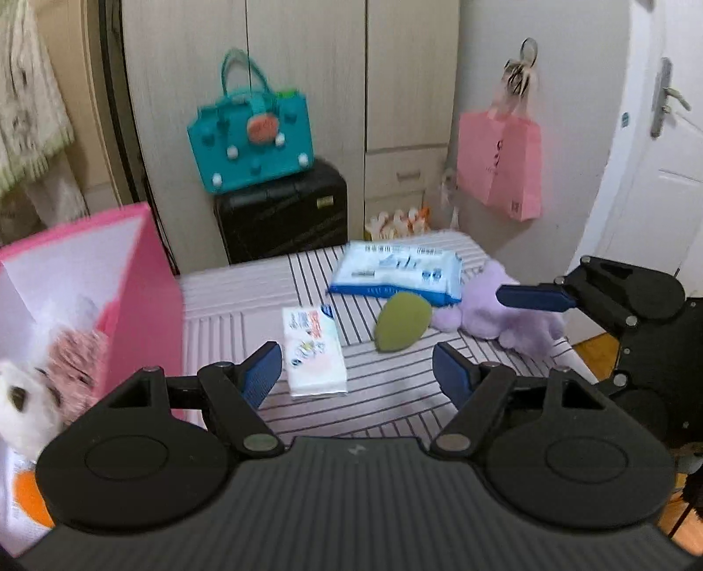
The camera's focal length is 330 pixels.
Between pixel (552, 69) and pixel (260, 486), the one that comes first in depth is pixel (260, 486).
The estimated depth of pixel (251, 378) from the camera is 0.111 m.
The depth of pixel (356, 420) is 0.213 m.
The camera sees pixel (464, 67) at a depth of 0.934 m.
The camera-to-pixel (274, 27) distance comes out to 0.698 m.
